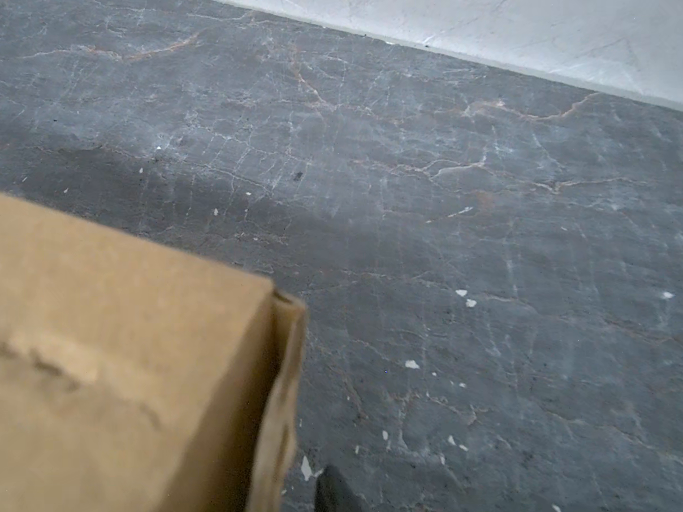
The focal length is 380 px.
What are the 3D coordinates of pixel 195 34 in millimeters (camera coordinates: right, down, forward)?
(-144, -204, 354)

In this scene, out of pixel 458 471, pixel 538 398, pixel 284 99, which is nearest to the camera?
pixel 458 471

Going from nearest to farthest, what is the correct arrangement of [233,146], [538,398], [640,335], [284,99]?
[538,398] → [640,335] → [233,146] → [284,99]

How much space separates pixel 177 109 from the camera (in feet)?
0.987

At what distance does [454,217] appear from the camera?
0.273m

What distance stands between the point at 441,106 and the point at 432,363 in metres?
0.199

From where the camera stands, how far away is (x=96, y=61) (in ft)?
1.067

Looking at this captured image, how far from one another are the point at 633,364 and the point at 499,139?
158 millimetres

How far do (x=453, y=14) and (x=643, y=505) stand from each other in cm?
34.9

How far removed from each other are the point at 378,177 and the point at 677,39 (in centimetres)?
24.4

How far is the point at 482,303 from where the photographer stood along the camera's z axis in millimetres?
243

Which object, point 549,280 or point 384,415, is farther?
point 549,280

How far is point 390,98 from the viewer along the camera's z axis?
327mm

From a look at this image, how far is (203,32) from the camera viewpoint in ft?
1.170

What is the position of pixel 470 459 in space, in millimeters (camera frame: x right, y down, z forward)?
(59, 92, 199)

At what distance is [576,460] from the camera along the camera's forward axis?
0.677 ft

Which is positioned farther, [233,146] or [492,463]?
[233,146]

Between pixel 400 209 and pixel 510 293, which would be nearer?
pixel 510 293

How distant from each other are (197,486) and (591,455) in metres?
0.199

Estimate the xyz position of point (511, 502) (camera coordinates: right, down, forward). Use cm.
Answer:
(7.4, 10.5, 19.2)

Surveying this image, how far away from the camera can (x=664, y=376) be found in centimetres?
23.5

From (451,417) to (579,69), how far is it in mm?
309

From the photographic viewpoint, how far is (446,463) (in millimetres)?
196
